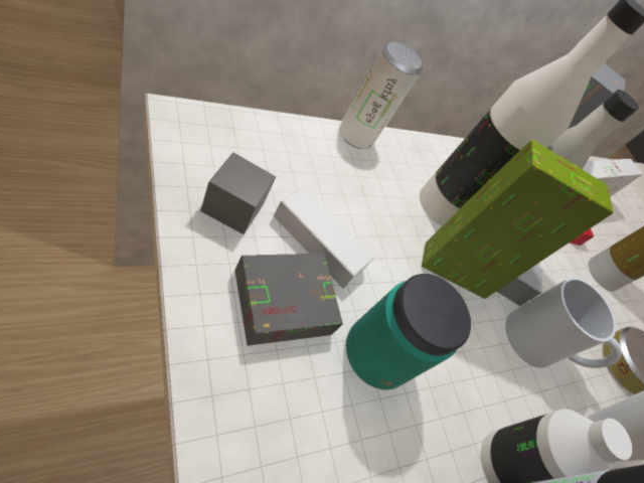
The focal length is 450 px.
Estimate depth: the box at (286,297). Answer in inches. Leave out the unit.
Answer: 15.9
Let me know the depth of the cube at (236,192). Answer in inches. Leave out the unit.
Answer: 16.7
How do the surface at (417,359) and the mug at (555,330) compare, which is closer to the camera?
Answer: surface at (417,359)
Give the 3D distance separating the surface at (514,464) and the box at (286,297). Answer in inches. Leave out the unit.
Answer: 9.9
